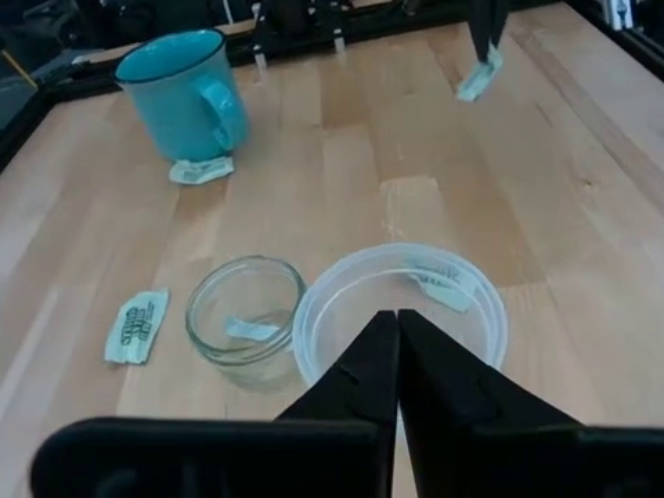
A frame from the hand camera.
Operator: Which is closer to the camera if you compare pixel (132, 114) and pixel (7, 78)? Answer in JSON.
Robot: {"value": "pixel (132, 114)"}
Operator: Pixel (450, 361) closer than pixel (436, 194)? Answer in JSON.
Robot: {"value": true}
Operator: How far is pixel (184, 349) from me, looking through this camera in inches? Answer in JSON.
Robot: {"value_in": 11.9}
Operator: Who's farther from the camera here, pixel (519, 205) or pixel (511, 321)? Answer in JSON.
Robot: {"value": "pixel (519, 205)"}
